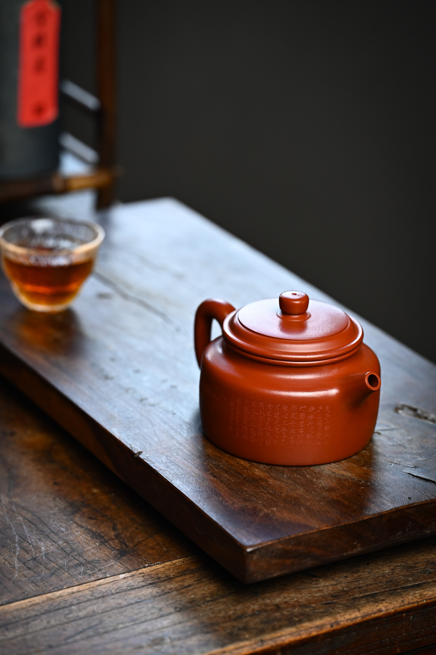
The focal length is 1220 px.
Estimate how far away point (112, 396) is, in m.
0.70
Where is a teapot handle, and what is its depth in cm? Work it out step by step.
Pixel: (206, 322)
Edge pixels: (198, 365), (219, 298)
Span in pixels = √((219 - 198)² + (365 - 298)²) = 70 px
True span ≈ 3.9 cm
Depth = focal length · true span / span in pixels = 1220 · 3.9 / 70 = 68.0 cm
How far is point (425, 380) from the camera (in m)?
0.73
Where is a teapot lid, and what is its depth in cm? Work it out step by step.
Pixel: (293, 330)
Edge pixels: (223, 326), (363, 335)
Span in pixels = √((363 - 223)² + (335 - 326)²) = 140 px
True span ≈ 7.2 cm
Depth = focal length · true span / span in pixels = 1220 · 7.2 / 140 = 62.7 cm
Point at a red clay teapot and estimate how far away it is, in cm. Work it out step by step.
Pixel: (286, 380)
Edge pixels: (195, 336), (374, 423)
Span in pixels = √((374 - 195)² + (423 - 336)²) = 199 px
True span ≈ 10.1 cm
Depth = focal length · true span / span in pixels = 1220 · 10.1 / 199 = 61.9 cm
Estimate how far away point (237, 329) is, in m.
0.63
